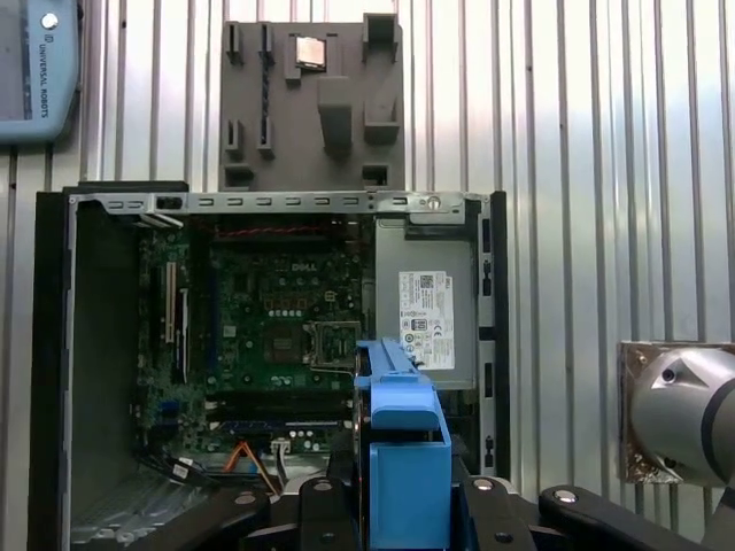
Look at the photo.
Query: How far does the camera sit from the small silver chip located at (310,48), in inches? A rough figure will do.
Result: 20 in
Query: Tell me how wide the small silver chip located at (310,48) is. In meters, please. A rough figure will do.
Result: 0.03 m
